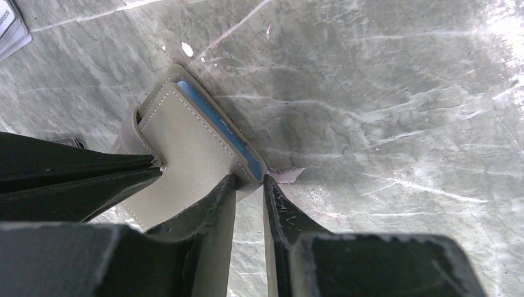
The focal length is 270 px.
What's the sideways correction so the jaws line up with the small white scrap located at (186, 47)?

Roughly 3.4 cm to the left for the small white scrap located at (186, 47).

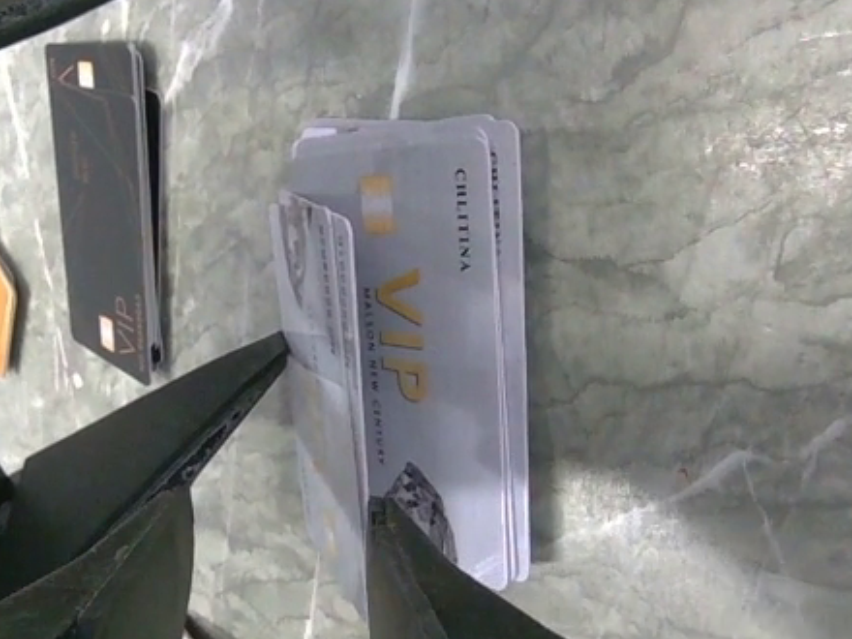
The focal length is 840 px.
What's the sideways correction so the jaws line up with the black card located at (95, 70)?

Roughly 5.5 cm to the left for the black card located at (95, 70).

